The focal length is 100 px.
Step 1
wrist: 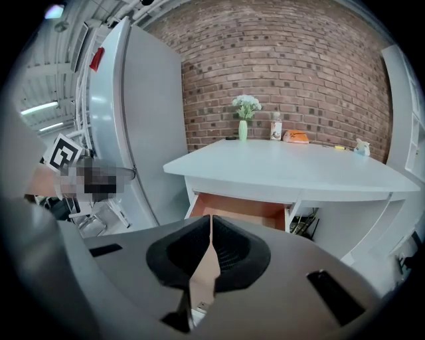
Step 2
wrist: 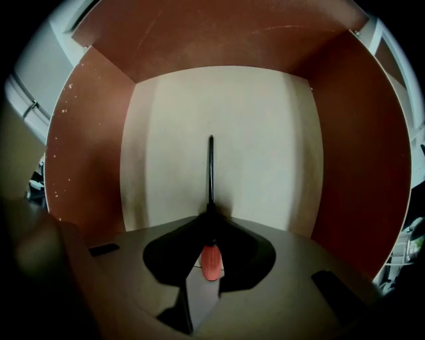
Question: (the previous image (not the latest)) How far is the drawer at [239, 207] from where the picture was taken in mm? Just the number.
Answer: 312

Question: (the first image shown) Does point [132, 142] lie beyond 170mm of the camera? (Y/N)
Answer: Y

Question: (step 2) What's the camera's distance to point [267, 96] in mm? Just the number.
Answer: 106

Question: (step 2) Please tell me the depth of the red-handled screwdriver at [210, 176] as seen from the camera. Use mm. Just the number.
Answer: 108

